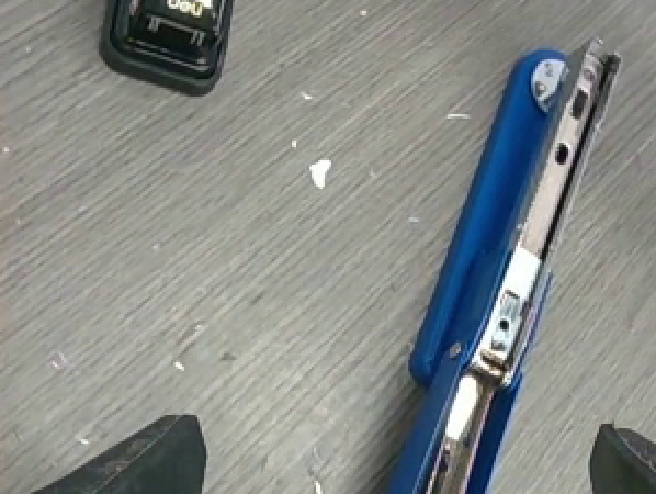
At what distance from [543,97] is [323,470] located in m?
0.168

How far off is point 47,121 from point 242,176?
0.196 feet

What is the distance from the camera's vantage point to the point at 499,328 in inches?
10.90

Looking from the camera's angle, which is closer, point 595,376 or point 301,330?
point 301,330

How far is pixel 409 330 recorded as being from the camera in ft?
0.961

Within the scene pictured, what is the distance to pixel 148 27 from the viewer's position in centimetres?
26.1

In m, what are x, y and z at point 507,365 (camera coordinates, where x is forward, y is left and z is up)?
(0.273, -0.058, -0.038)

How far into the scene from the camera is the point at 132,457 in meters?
0.121

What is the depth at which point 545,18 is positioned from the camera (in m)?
0.363

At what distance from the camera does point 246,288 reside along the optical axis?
274 mm

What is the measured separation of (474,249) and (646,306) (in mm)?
90

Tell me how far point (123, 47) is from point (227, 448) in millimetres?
125

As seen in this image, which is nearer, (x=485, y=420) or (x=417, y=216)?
(x=485, y=420)

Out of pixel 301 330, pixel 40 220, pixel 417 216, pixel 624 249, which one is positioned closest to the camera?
pixel 40 220

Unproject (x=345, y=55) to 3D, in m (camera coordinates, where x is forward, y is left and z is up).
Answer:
(0.316, -0.007, 0.067)

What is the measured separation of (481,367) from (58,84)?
155mm

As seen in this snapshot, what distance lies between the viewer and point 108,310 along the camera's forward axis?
0.835 ft

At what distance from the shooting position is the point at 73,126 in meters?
0.267

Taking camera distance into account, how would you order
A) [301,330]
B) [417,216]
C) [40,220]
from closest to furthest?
1. [40,220]
2. [301,330]
3. [417,216]

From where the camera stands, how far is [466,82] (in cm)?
33.5

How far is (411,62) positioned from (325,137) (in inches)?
2.00

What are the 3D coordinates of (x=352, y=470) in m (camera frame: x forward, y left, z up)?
(0.269, -0.008, -0.071)
